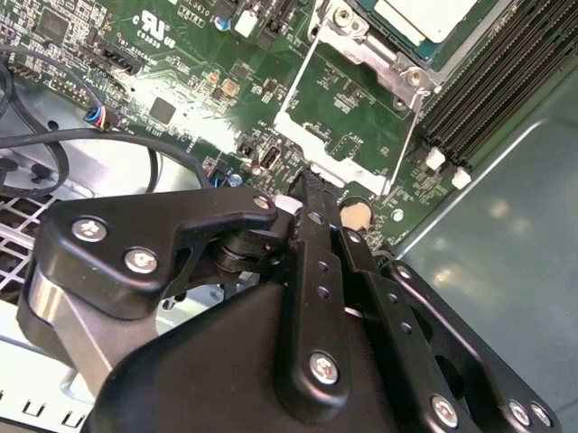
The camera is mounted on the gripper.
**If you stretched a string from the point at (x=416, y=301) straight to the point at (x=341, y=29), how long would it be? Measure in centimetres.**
Around 12.5 centimetres.

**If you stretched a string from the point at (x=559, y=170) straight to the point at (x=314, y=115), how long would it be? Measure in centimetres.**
Around 11.9 centimetres.

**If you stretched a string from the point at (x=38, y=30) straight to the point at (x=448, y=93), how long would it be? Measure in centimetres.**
Around 20.0 centimetres.

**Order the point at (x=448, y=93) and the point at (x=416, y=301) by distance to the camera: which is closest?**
The point at (x=416, y=301).

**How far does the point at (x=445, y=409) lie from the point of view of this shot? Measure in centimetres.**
Around 6.5 centimetres.

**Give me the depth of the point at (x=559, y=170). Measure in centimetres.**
Around 16.4 centimetres.

